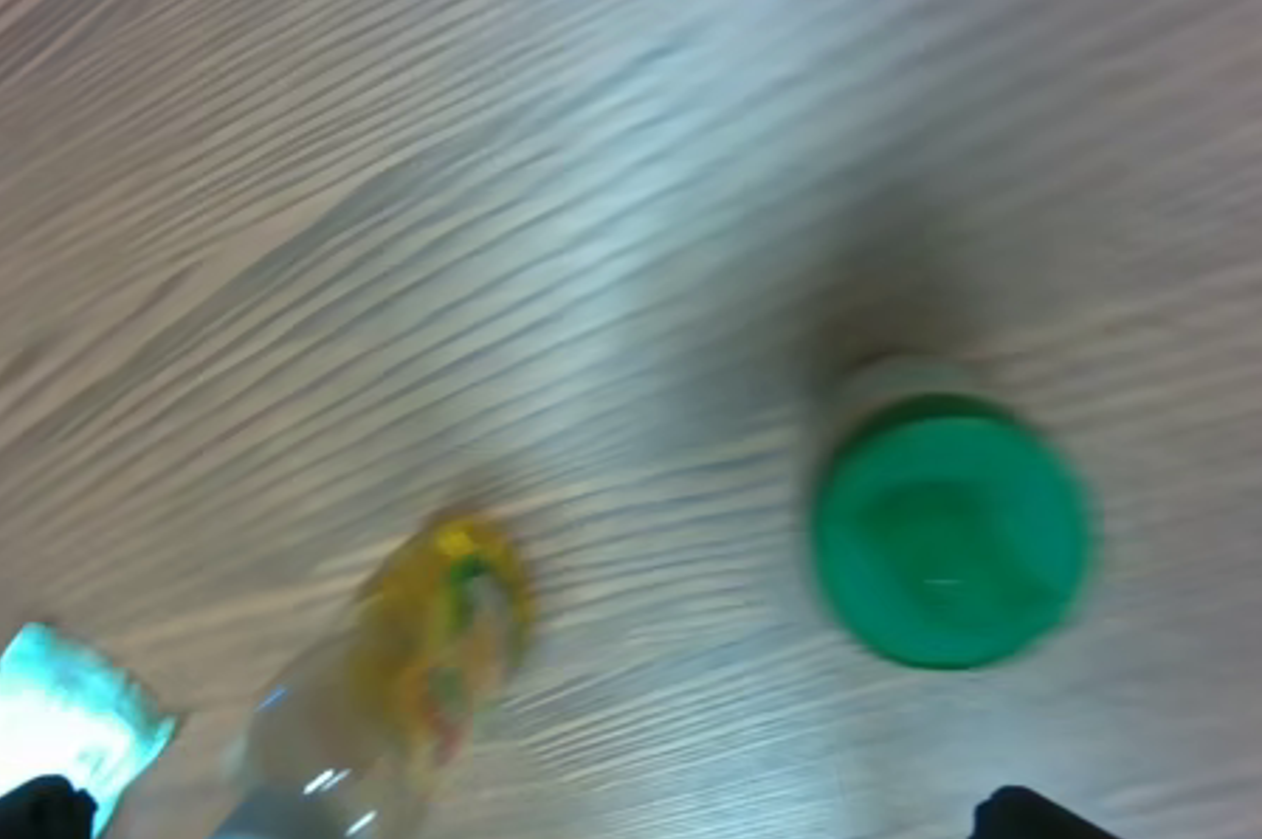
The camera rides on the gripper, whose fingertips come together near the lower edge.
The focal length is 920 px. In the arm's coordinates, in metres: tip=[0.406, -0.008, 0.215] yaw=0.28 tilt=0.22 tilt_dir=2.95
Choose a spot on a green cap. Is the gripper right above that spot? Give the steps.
Green cap: pixel (953, 539)
Where the gripper would land: (690, 386)
Offset right in the picture ≈ 0.068 m
Offset up in the picture ≈ -0.014 m
Picture right, in the arm's axes = (cos(yaw), sin(yaw)) = (cos(0.28), sin(0.28)) = (0.961, 0.276)
Picture up, in the arm's axes = (-sin(yaw), cos(yaw)) = (-0.276, 0.961)
Move = offset right · picture right + offset up · picture up = 0.068 · (0.961, 0.276) + (-0.014) · (-0.276, 0.961) = (0.069, 0.005) m
Goal = tip + move = (0.406, -0.008) + (0.069, 0.005) = (0.475, -0.003) m
Distance to move = √(0.069² + 0.005²) = 0.069 m
Lined up (within 0.02 m)? 0.069 ≥ 0.02, so no
